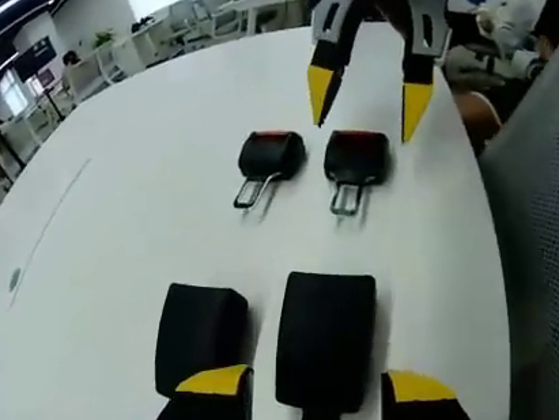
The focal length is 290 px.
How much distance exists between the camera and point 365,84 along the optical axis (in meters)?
0.33

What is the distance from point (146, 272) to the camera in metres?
0.23

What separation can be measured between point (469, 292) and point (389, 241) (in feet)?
0.22

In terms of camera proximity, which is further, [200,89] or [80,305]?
[200,89]

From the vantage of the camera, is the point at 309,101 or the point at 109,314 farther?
the point at 309,101

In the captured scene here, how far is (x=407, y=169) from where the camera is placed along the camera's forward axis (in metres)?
0.23

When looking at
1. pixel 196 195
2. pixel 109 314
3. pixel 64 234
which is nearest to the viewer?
pixel 109 314

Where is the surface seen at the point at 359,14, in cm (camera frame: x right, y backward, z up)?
(6.1, -19.1, 16.4)

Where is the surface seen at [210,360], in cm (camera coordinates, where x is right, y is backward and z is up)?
(-4.2, -14.5, -8.5)

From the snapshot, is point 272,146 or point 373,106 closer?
point 272,146

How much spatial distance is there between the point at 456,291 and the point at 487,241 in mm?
50

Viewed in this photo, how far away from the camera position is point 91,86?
82.98 inches

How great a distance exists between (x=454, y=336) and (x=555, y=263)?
0.289 ft

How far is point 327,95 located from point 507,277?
20.4cm

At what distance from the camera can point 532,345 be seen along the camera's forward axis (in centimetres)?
11.7

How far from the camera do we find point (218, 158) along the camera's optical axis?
301 mm

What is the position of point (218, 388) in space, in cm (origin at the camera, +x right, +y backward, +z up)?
(-2.3, -8.7, -6.3)

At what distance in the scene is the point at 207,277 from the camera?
21.2 cm

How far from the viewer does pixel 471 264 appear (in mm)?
162

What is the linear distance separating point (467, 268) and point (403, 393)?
0.403ft

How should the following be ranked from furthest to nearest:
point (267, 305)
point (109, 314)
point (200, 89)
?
point (200, 89) > point (109, 314) > point (267, 305)

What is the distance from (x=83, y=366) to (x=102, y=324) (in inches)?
1.86

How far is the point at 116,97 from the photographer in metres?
0.62
